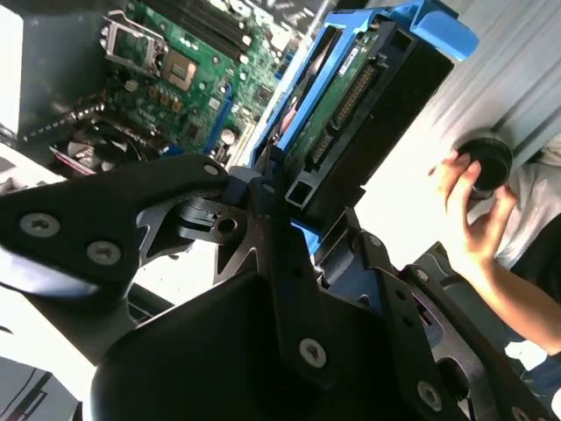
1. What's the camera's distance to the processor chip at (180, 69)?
Depth: 0.443 metres.
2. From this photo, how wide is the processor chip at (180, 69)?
0.040 metres
